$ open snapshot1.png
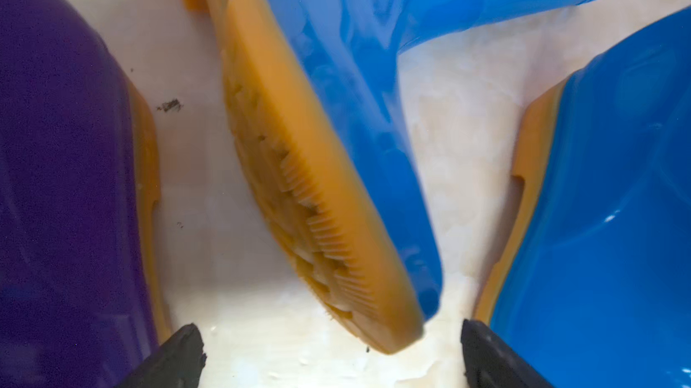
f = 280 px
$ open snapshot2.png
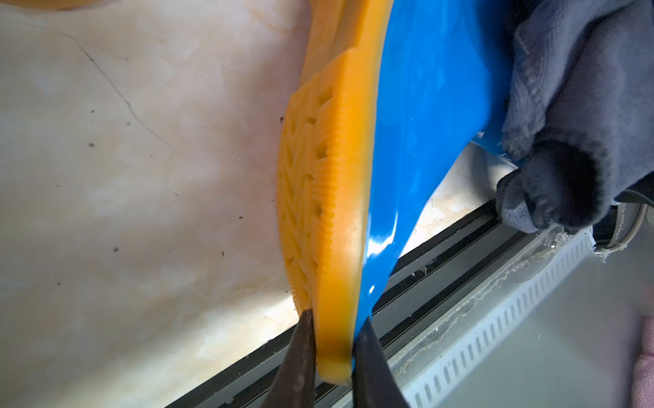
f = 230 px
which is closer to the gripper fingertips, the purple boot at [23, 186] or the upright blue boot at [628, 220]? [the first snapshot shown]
purple boot
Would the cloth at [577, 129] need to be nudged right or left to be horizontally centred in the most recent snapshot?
left
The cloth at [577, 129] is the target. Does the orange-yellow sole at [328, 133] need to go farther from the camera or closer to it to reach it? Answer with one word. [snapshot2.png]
farther
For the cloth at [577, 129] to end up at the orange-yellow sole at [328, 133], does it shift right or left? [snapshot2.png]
left
